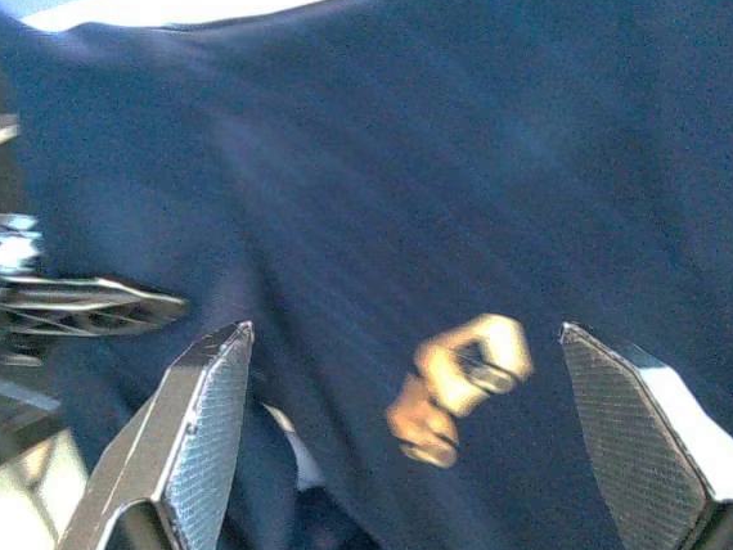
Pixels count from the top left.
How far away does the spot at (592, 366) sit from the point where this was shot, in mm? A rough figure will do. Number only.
98

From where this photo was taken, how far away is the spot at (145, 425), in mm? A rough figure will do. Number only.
77

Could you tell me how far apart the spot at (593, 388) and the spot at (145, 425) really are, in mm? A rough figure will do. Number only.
78

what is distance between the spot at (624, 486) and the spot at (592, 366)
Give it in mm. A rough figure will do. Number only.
21

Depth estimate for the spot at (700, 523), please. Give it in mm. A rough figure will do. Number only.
68

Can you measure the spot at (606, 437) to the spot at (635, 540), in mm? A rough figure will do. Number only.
17

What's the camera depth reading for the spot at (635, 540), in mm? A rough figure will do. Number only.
82

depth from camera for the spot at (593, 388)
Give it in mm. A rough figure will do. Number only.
98

